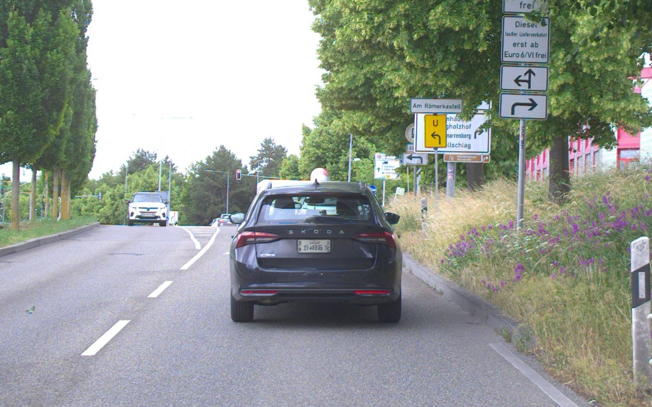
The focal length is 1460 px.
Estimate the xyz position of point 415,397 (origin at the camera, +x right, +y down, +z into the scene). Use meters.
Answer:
(0.62, 1.34, 10.15)

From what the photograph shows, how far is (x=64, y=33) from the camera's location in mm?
41796

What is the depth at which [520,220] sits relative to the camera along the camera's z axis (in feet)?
66.6

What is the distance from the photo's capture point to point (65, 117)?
42.3 m

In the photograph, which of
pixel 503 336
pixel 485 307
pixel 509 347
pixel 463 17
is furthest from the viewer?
pixel 463 17

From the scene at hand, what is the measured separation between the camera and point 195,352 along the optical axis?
12651mm

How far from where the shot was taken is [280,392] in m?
10.3

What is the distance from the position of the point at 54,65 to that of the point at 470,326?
2894 cm

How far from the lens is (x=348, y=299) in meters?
13.8

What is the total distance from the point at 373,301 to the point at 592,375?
382cm

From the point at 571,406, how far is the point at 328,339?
13.9 feet

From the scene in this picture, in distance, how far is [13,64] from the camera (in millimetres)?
41613

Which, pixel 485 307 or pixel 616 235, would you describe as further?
pixel 616 235

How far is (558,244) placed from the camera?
1792 centimetres

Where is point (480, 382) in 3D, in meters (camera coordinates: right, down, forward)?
(1.16, 1.34, 10.99)

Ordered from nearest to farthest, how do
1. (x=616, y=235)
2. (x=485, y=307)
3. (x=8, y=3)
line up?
(x=485, y=307), (x=616, y=235), (x=8, y=3)

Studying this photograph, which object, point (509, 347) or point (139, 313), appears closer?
point (509, 347)

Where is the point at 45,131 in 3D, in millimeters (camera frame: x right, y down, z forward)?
(-8098, -2070, 42180)

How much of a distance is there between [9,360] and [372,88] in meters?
30.0

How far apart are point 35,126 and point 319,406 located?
1318 inches

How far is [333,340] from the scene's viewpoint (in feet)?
44.5

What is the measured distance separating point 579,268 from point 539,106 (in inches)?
137

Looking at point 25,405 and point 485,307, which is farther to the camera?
point 485,307
